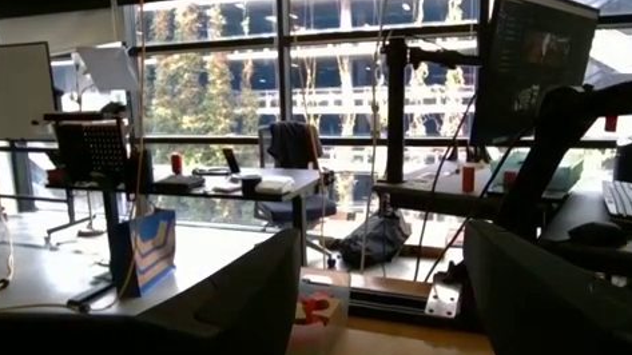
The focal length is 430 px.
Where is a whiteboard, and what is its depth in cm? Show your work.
Position in the image: (2, 71)
Edges: (1, 45), (9, 140)
Span in pixels = √((9 − 1)² + (140 − 45)²) = 95 px
Real span ≈ 73.7 cm
Distance from the camera = focal length × real span / span in pixels = 430 × 73.7 / 95 = 333.6 cm
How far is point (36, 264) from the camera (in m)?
3.400
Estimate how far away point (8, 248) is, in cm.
373.3
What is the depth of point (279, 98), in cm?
354.9
